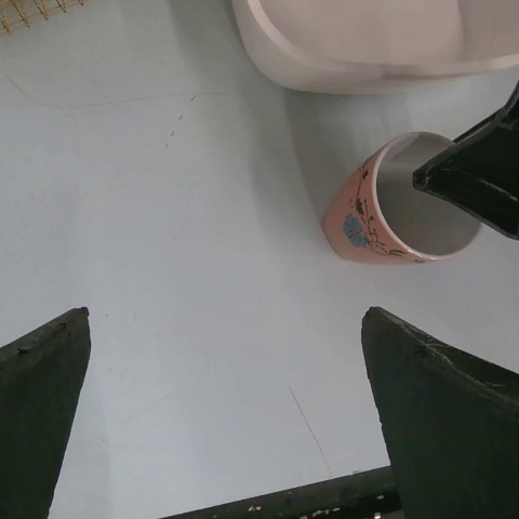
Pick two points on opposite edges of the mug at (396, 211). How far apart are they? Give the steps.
True size ~ 7.2 cm
Edges: (376, 151), (414, 263)
Apparent size = sqrt((414 - 376)**2 + (263 - 151)**2) = 118 px
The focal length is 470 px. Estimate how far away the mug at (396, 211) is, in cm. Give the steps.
Distance from the camera = focal length * true size / apparent size = 470 * 7.2 / 118 = 28.7 cm
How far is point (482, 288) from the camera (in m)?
0.404
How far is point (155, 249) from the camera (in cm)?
34.5
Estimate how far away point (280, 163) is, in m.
0.377
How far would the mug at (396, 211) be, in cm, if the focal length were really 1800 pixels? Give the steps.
Distance from the camera = focal length * true size / apparent size = 1800 * 7.2 / 118 = 109.8 cm
